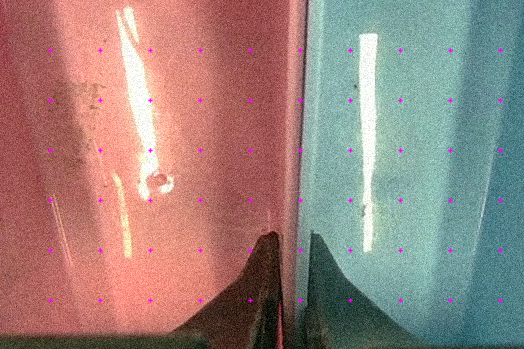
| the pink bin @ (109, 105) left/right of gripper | Left |
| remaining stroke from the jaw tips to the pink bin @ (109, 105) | 3.4 cm |
